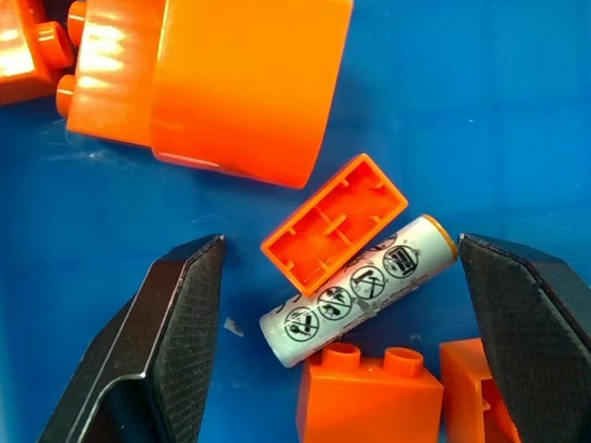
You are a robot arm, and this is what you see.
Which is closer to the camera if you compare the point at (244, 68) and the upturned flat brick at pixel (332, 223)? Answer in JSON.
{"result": "point at (244, 68)"}

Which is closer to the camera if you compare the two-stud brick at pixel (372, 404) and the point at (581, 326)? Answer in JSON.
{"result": "point at (581, 326)"}

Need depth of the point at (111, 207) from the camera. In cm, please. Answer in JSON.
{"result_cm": 9.9}

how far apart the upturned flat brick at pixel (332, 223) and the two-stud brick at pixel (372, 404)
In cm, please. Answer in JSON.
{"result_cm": 4.3}

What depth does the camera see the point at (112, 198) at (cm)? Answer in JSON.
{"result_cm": 9.9}

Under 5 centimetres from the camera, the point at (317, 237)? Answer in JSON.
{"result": false}

